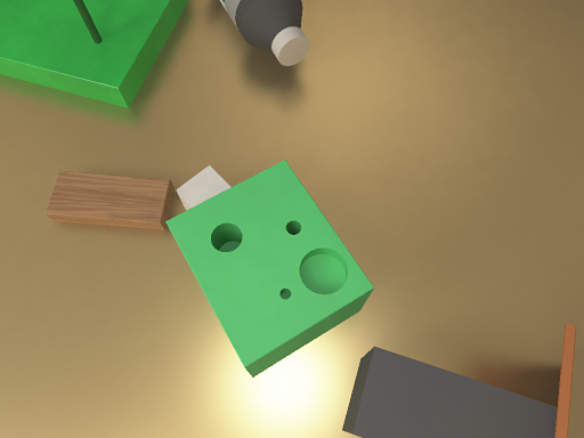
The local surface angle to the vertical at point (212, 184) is 90 degrees.
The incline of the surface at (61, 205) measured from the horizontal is 0 degrees.
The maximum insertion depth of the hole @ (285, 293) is 11 mm.
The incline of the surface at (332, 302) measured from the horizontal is 0 degrees.
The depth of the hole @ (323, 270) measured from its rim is 11 mm.
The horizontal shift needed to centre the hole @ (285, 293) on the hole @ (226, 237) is 51 mm.
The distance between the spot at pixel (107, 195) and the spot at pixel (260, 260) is 146 mm.
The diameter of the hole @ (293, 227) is 10 mm.
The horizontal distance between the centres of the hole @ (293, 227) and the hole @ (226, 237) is 42 mm.
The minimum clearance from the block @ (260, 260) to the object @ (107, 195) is 25 mm.
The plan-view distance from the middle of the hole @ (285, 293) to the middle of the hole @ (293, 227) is 42 mm.
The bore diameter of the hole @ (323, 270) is 29 mm.
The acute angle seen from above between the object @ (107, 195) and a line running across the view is 5 degrees.
